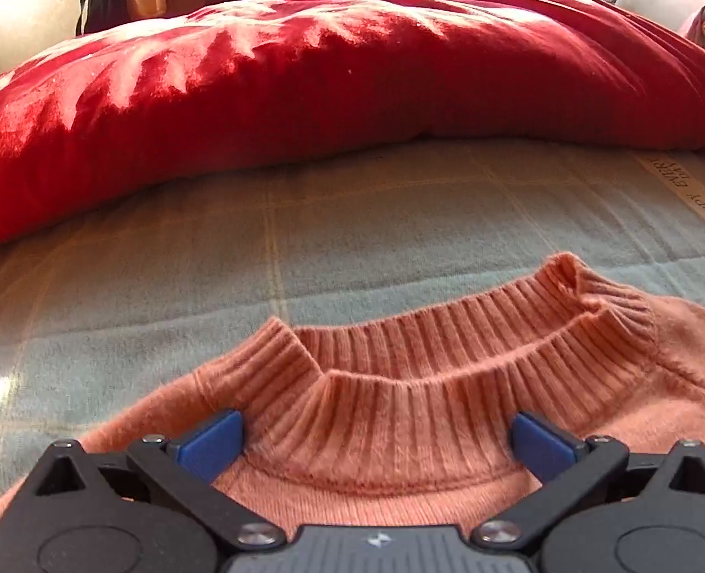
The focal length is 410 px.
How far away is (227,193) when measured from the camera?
266 millimetres

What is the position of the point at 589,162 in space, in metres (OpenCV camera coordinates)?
(0.220, -0.122, 0.331)

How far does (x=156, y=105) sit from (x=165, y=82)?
18mm

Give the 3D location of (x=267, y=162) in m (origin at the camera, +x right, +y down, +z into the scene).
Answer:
(-0.062, -0.090, 0.285)

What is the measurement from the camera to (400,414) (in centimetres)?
13.2

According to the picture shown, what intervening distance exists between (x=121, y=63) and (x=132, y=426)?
0.875ft

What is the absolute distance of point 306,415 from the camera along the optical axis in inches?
5.33

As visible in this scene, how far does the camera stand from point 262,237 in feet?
0.762

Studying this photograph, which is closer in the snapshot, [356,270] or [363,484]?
[363,484]

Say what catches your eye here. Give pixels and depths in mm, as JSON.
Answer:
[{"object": "pale blue-green checked bedsheet", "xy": [216, 251], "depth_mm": 224}, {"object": "thick red duvet", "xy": [272, 91], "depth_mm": 245}]

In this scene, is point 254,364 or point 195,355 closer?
point 254,364

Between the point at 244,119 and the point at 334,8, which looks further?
the point at 334,8

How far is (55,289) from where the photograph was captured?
205mm

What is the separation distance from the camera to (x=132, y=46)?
265mm

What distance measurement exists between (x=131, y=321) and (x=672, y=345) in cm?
27.0

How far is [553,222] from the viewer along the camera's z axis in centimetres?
25.3

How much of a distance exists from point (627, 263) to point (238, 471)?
0.254m

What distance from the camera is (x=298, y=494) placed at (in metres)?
0.117
